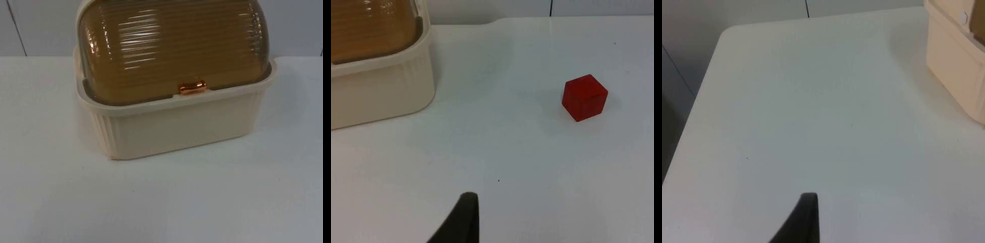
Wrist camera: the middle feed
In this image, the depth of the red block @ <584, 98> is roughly 19 inches.
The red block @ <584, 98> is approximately 3 inches in width.
